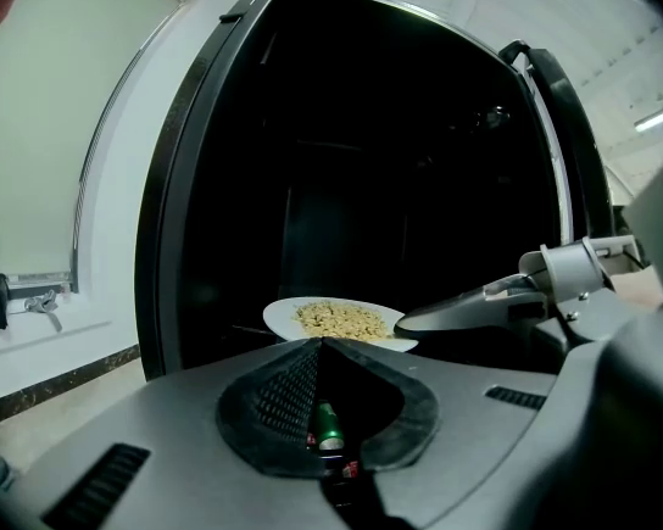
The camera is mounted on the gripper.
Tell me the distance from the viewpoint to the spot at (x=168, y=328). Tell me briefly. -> Its depth is about 82 mm.
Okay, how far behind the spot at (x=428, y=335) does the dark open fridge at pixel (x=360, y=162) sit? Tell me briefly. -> It's 265 mm farther away.
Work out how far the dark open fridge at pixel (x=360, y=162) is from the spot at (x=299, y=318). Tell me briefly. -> About 380 mm.
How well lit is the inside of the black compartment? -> It is very dark inside, with few details visible.
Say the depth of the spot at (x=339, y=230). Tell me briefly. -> Estimated at 392 mm.
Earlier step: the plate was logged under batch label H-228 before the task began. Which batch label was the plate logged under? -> The plate was logged under batch label H-228.
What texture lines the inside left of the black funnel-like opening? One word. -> Mesh
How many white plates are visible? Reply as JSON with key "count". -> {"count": 1}
